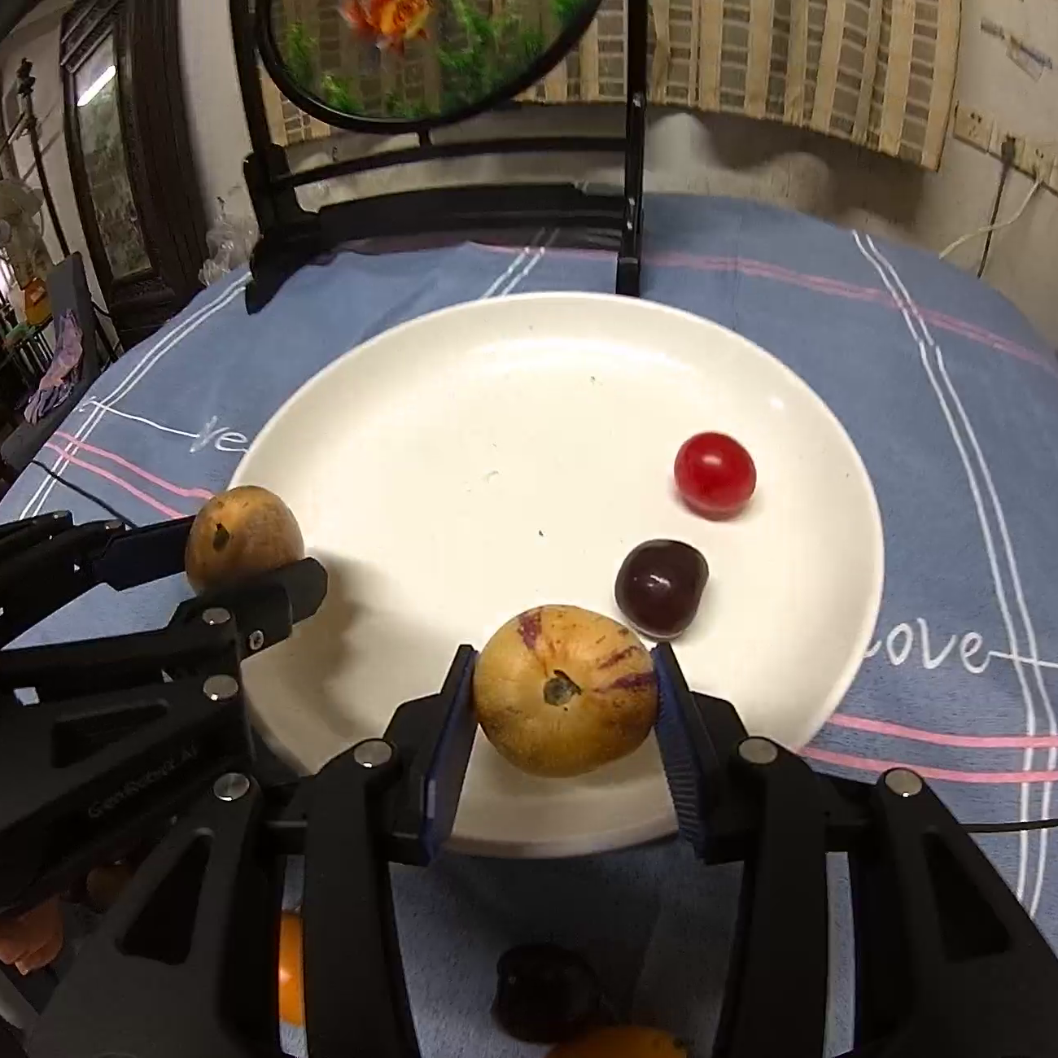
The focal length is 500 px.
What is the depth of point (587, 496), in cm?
20.2
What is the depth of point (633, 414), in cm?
23.0
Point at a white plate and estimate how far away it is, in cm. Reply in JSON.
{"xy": [477, 468], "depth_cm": 21.4}
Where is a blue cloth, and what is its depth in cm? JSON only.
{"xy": [979, 531], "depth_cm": 17.9}
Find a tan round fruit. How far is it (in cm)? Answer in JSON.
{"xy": [563, 677], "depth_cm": 9.8}
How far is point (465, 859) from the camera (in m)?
0.125
